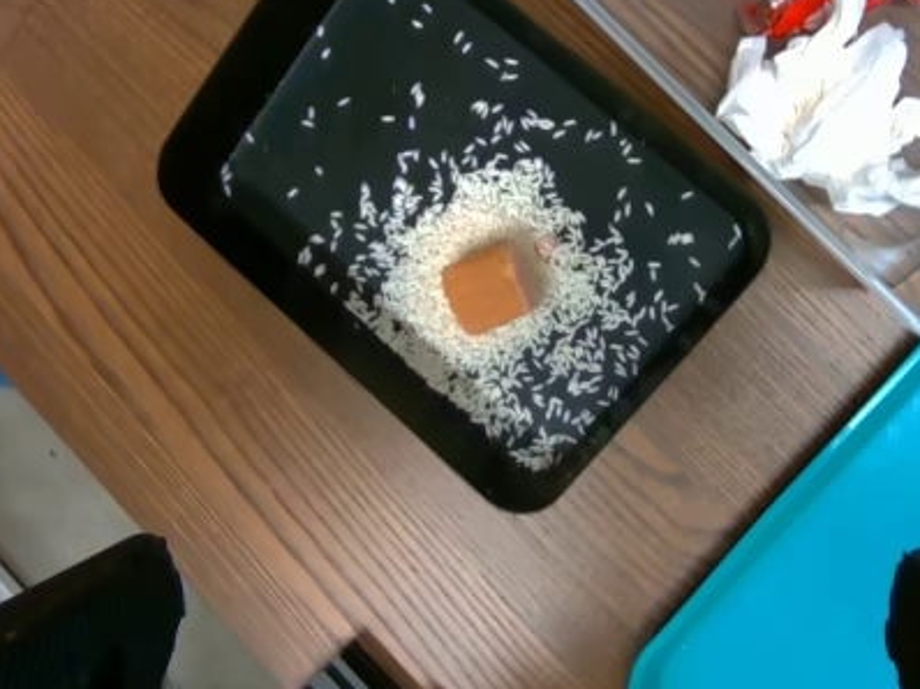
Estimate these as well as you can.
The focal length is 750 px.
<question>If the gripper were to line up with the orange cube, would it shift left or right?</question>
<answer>left</answer>
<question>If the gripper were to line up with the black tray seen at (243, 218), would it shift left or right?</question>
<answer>left</answer>
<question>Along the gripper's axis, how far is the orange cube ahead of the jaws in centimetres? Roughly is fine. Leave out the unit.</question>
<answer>26</answer>
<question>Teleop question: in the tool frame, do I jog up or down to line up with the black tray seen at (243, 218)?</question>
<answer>down</answer>
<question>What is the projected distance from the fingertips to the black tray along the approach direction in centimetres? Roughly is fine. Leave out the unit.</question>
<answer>33</answer>
